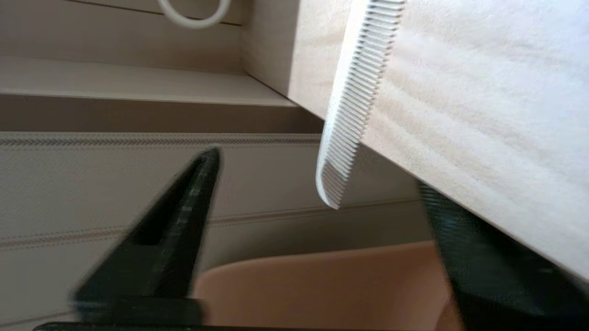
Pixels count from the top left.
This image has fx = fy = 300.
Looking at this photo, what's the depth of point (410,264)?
41.4 centimetres or so.
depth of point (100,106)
Approximately 14.8 centimetres.
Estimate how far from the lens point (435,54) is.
Estimated at 8.2 centimetres.
